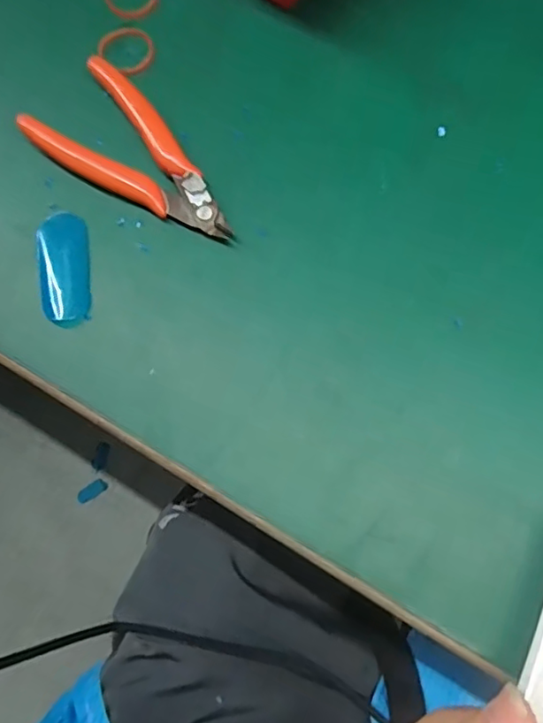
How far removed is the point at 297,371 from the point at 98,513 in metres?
0.856

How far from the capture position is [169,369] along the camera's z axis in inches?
10.38

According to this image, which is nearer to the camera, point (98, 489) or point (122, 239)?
point (122, 239)

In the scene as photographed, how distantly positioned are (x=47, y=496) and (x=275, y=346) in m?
0.922

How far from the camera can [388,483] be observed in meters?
0.247

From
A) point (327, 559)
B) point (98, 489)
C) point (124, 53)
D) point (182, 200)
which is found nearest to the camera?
point (327, 559)

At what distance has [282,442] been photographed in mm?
254

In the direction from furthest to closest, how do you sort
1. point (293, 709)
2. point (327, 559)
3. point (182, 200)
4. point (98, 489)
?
point (98, 489) > point (293, 709) > point (182, 200) > point (327, 559)

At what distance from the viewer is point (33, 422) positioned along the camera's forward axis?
105.6 cm

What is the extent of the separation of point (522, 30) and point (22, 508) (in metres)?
1.064

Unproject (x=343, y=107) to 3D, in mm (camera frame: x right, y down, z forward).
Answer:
(37, -130, 287)

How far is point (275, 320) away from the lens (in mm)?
268

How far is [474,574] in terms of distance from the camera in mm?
235

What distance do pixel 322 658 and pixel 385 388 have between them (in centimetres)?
25.0

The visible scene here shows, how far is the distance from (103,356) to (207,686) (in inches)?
10.07

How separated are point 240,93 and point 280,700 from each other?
38.4cm

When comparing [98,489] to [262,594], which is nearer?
[262,594]

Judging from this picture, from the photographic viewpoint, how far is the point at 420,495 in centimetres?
24.5

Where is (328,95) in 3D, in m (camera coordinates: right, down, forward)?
(0.029, -0.137, 0.290)

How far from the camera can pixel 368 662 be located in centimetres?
41.5

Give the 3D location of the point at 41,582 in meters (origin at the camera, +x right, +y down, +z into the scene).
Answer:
(-0.402, 0.387, 0.982)

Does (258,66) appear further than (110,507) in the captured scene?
No

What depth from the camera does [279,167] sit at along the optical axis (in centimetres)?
28.2
